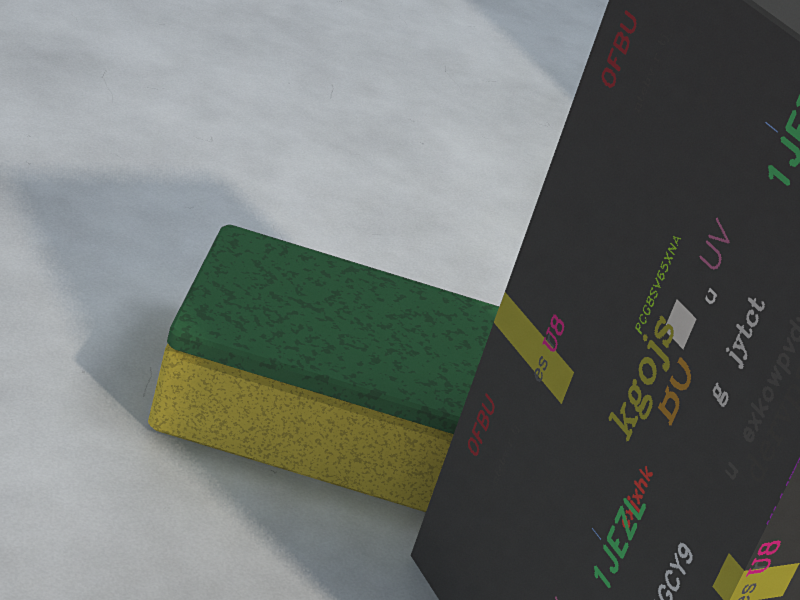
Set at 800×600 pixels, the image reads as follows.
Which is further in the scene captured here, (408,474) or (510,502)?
(408,474)

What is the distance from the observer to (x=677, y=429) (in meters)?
0.330

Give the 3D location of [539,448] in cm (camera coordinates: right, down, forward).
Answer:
(3.3, 3.5, 37.3)

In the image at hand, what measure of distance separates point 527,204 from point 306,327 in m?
0.210

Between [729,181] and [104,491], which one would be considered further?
[104,491]

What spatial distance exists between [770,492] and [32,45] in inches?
16.48

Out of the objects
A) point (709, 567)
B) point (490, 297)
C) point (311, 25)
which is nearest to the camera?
point (709, 567)

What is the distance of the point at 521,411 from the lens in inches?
14.94

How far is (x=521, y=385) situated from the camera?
379 millimetres

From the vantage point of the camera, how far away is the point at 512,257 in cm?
59.2

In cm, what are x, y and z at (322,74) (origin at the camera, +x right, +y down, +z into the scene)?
(-3.4, -9.8, 69.0)

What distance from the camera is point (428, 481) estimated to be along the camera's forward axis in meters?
0.438

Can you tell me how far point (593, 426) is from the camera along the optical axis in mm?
355

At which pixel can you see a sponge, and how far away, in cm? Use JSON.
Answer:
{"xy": [320, 366], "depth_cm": 43.0}

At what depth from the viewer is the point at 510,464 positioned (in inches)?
15.12

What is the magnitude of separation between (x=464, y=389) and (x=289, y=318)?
53 mm

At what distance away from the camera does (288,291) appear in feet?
1.506

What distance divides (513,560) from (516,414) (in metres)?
0.036
